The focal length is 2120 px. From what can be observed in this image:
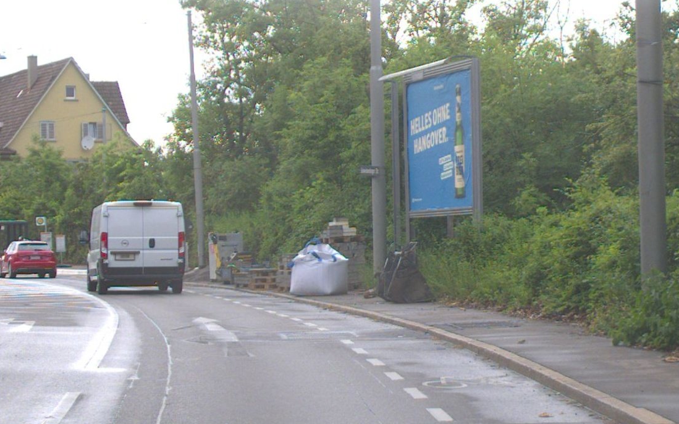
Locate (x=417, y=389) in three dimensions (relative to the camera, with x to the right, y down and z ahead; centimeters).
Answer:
(69, 155, 1852)

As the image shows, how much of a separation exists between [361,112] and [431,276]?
76.1 ft

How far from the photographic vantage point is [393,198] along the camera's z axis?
42.7m

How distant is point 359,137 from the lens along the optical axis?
5188 cm

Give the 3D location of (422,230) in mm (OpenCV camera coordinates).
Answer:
(1672, 366, 42530)

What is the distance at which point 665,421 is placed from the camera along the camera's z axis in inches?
566

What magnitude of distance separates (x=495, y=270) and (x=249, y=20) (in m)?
46.6

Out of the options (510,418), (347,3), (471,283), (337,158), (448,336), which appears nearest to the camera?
(510,418)

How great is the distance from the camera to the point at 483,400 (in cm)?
1731

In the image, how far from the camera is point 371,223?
48799 millimetres

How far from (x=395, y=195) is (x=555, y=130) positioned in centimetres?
384

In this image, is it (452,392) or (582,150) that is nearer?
(452,392)

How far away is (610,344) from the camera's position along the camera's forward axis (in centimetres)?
2205

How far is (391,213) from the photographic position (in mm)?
48661

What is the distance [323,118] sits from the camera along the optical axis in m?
60.7

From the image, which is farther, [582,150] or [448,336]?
[582,150]

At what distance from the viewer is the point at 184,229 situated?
49994 millimetres

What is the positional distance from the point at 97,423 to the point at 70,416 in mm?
474

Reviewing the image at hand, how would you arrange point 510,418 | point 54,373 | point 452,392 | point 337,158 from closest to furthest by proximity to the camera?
point 510,418 < point 452,392 < point 54,373 < point 337,158

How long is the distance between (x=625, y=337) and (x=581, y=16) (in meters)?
22.6

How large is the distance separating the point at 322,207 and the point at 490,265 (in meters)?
20.3

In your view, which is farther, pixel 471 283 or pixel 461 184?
pixel 461 184

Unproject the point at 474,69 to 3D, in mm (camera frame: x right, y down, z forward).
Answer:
(2521, -2646, 39459)
